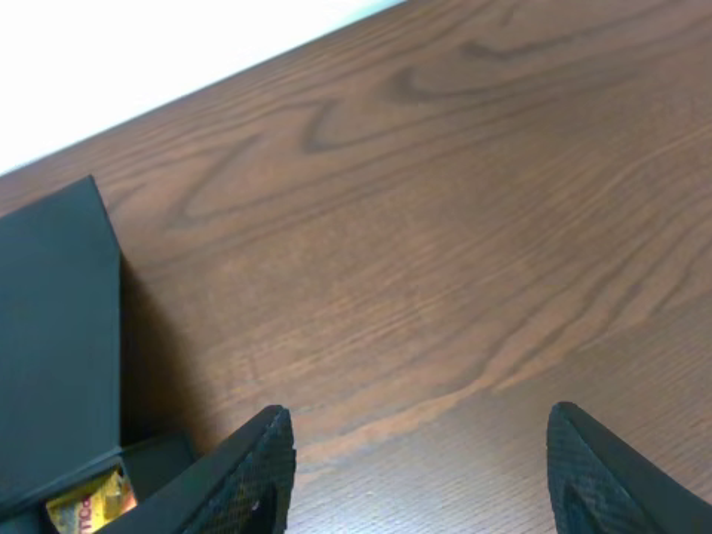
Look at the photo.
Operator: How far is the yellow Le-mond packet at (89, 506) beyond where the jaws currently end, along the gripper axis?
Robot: Roughly 16.9 centimetres.
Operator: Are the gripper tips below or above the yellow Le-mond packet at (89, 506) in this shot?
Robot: The gripper tips appear above the yellow Le-mond packet at (89, 506) in the shot.
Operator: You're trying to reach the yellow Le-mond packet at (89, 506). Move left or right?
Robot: Left for the yellow Le-mond packet at (89, 506).
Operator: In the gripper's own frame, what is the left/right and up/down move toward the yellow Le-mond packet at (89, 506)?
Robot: Move 23.7 centimetres to the left and 23.3 centimetres down.
